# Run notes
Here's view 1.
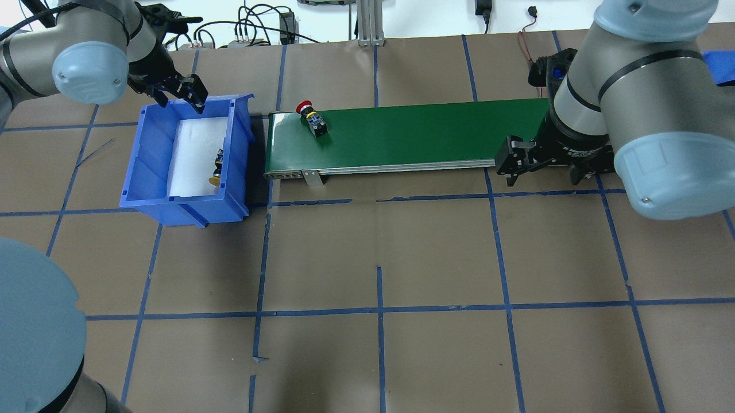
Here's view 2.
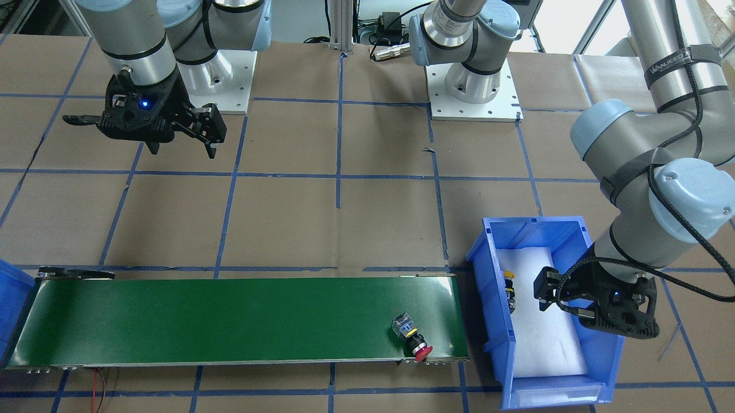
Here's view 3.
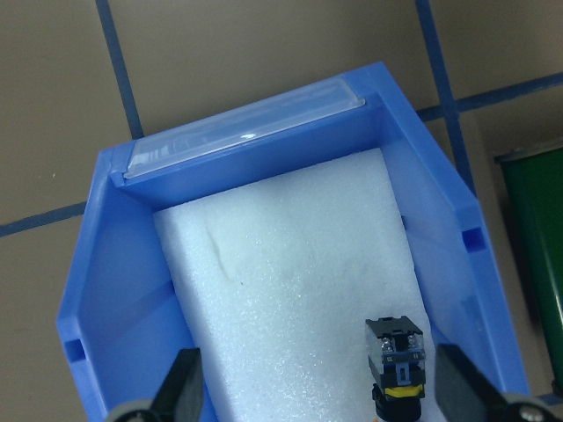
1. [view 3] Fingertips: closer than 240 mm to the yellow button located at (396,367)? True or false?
true
